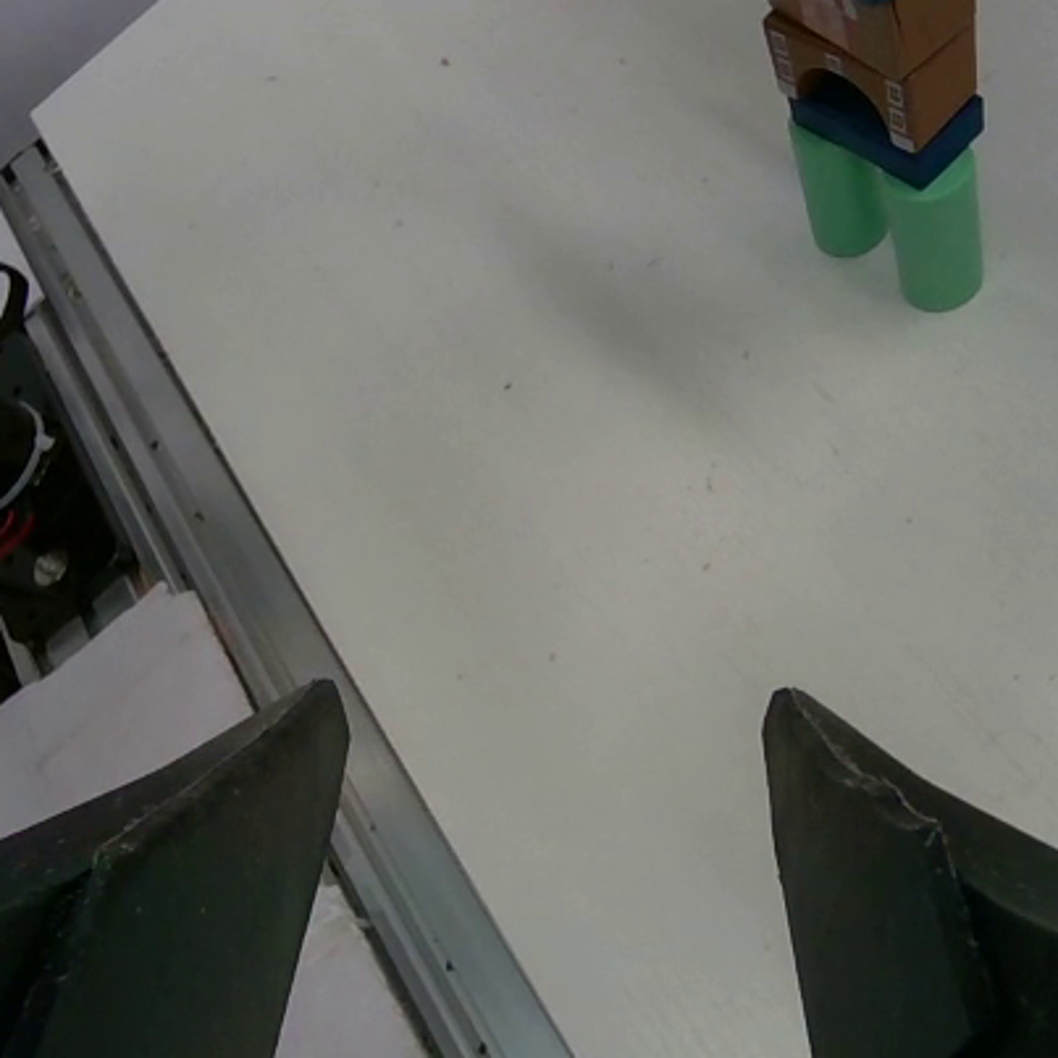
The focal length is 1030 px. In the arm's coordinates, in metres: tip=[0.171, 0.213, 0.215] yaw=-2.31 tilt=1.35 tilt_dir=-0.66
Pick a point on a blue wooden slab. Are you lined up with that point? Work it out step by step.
Blue wooden slab: at (912, 161)
Going straight down, the gripper lands at: (796, 915)
Error right in the image ≈ 0.068 m
Error up in the image ≈ 0.212 m
Image right, in the arm's axes = (cos(yaw), sin(yaw)) = (cos(-2.31), sin(-2.31)) = (-0.674, -0.739)
Image up, in the arm's axes = (-sin(yaw), cos(yaw)) = (0.739, -0.674)
Move = error right × image right + error up × image up = 0.068 × (-0.674, -0.739) + 0.212 × (0.739, -0.674) = (0.111, -0.193) m
Target = tip + move = (0.171, 0.213) + (0.111, -0.193) = (0.282, 0.020) m
Distance to move = √(0.111² + (-0.193)²) = 0.223 m
Lined up (within 0.02 m)? 0.223 ≥ 0.02, so no
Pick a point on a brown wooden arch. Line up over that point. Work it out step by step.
Brown wooden arch: at (930, 103)
Going straight down, the gripper lands at: (796, 915)
Error right in the image ≈ 0.075 m
Error up in the image ≈ 0.213 m
Image right, in the arm's axes = (cos(yaw), sin(yaw)) = (cos(-2.31), sin(-2.31)) = (-0.674, -0.739)
Image up, in the arm's axes = (-sin(yaw), cos(yaw)) = (0.739, -0.674)
Move = error right × image right + error up × image up = 0.075 × (-0.674, -0.739) + 0.213 × (0.739, -0.674) = (0.107, -0.199) m
Target = tip + move = (0.171, 0.213) + (0.107, -0.199) = (0.278, 0.014) m
Distance to move = √(0.107² + (-0.199)²) = 0.226 m
Lined up already (within 0.02 m)? 0.226 ≥ 0.02, so no
